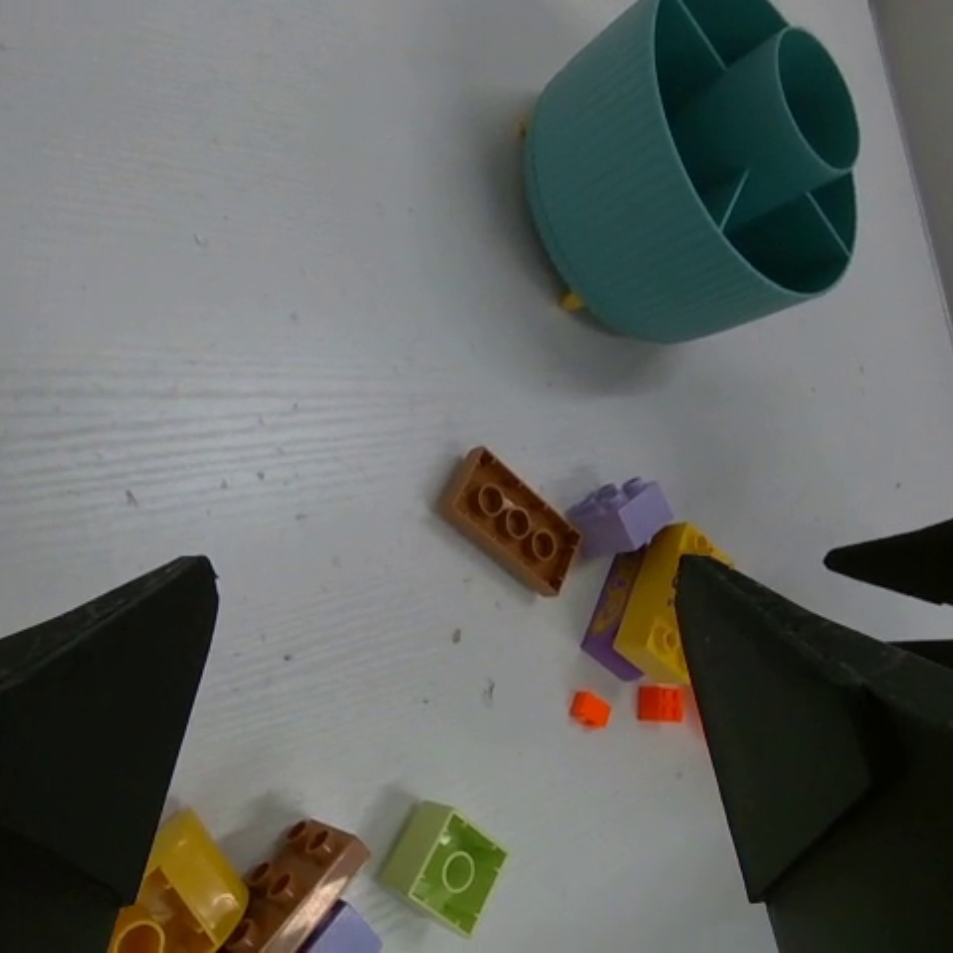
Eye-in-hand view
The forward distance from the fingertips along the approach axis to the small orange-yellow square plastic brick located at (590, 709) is 2.1 inches.
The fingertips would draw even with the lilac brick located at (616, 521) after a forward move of 4.5 inches.
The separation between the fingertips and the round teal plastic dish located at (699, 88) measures 10.8 inches.
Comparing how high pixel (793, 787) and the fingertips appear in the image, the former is lower.
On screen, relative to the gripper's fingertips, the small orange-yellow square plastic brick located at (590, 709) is lower.
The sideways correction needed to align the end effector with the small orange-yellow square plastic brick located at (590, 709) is 2.3 inches to the right.
